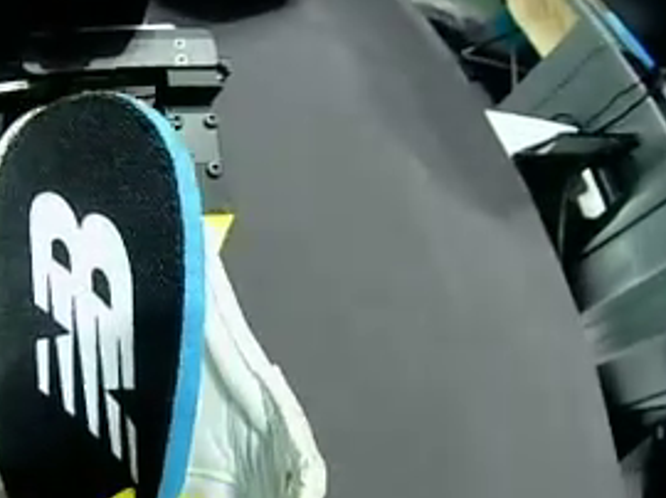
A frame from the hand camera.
How far off is the spot at (489,496) from whoever took this picture? Measure in cm. Tell me briefly.
26.8 cm, roughly.

What distance is the spot at (171,65) from the camera at? Measure in cm. Answer in a sentence.
That's 18.5 cm.

Depth of the spot at (70,122) from the viewer? Measure in cm. Answer in a sentence.
Its depth is about 12.9 cm.

Relative to the camera, is the spot at (329,462) nearer than the spot at (186,124)? Yes or no?
no

